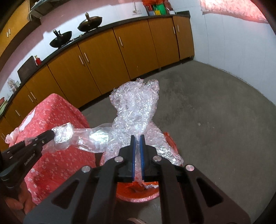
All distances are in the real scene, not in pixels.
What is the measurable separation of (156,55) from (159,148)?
1.309 meters

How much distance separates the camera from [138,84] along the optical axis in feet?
0.549

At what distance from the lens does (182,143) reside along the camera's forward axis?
1.951 ft

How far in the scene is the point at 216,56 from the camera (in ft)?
3.324

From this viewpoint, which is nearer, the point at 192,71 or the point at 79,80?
the point at 79,80

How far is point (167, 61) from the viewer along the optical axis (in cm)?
127.7

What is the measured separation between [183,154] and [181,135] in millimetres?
131

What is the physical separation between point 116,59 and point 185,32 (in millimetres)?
1080

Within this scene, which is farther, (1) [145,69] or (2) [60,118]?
(1) [145,69]

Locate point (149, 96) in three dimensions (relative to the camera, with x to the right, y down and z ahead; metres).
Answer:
(0.018, -0.022, 0.147)

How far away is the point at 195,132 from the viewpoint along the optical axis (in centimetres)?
61.3

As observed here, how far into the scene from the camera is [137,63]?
113.6 cm

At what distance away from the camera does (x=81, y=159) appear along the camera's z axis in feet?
1.209

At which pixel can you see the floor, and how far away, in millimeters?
[215,129], 573 millimeters

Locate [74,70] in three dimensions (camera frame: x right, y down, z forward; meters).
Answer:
(-0.642, -0.431, 0.878)

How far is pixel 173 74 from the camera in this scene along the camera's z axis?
1.208m

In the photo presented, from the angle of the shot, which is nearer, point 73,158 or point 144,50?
point 73,158

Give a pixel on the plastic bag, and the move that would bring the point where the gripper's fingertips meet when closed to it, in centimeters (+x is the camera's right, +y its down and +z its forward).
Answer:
[83, 139], offset (-9.8, 1.2, 3.7)

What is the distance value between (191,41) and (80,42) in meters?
1.512
